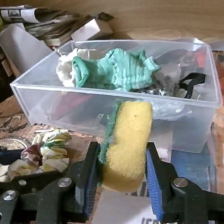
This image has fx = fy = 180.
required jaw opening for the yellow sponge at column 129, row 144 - 3cm
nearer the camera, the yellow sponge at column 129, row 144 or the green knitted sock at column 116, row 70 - The yellow sponge
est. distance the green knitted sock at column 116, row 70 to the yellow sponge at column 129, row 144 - 13cm
